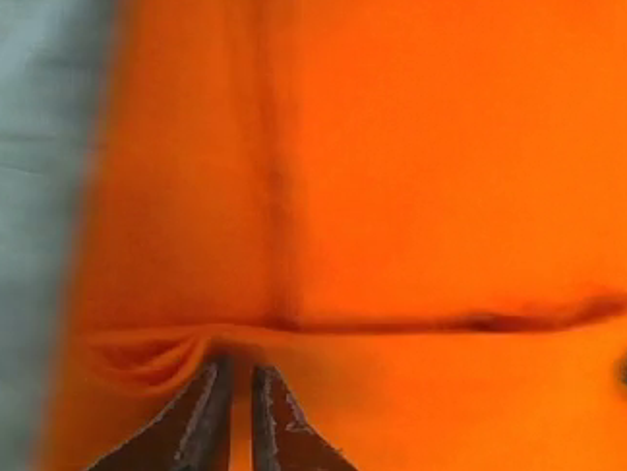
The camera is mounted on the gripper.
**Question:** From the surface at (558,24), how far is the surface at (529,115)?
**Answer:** 2.1 cm

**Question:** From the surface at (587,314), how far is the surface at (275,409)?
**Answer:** 13.1 cm

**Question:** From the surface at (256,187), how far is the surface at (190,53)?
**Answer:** 2.9 cm

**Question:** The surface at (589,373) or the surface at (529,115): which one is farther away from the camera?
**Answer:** The surface at (589,373)

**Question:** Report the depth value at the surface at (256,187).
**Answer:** 15.0 cm

